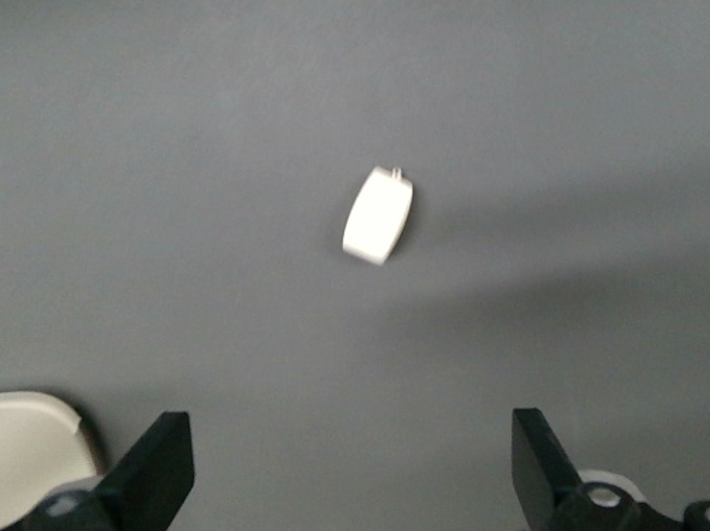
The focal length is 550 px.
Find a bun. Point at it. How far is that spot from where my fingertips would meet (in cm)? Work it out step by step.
Where the fingertips would meet: at (354, 445), depth ≈ 16.4 cm
Bun: at (381, 215), depth ≈ 40.0 cm
Ahead = object depth - fingertip depth = 40.0 - 16.4 = 23.6 cm
Right of the fingertips ≈ 0.6 cm
Down from the fingertips ≈ -7.9 cm
Straight-line distance = sqrt(ahead^2 + right^2 + down^2) = sqrt(23.6^2 + 0.6^2 + (-7.9)^2) = 24.9 cm
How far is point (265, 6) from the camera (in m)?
0.393
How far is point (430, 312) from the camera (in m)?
0.438
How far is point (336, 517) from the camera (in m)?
0.483
